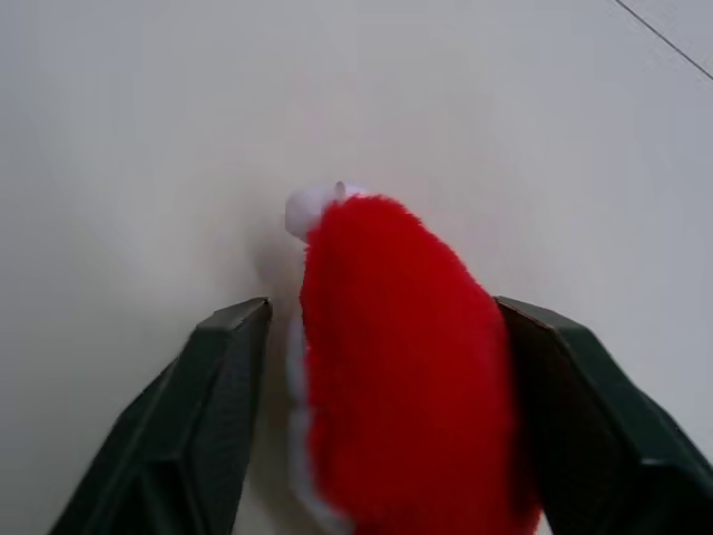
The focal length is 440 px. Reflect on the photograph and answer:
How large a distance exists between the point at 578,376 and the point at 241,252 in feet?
0.260

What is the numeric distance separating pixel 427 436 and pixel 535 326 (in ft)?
0.090

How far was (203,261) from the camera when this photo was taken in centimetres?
10.7

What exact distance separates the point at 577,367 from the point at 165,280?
0.087 meters

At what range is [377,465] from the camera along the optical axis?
0.222 feet

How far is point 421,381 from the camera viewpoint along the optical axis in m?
0.069

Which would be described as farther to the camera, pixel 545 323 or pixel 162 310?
pixel 162 310

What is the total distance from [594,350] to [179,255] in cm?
8.9

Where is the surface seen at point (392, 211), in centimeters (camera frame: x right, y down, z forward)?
(0.8, -1.1, 8.7)

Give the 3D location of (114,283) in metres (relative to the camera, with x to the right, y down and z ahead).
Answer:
(-0.054, 0.004, 0.100)

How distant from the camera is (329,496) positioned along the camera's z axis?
71mm

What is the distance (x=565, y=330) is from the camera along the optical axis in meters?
0.071

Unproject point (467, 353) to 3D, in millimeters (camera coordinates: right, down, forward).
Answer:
(19, 14, 73)

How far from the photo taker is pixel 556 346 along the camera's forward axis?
6.9 cm

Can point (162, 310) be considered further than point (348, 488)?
Yes

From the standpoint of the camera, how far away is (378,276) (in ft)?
0.255

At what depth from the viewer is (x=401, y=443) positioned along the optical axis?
67 millimetres

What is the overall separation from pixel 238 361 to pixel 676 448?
2.54 inches

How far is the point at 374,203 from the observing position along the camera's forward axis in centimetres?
9.1
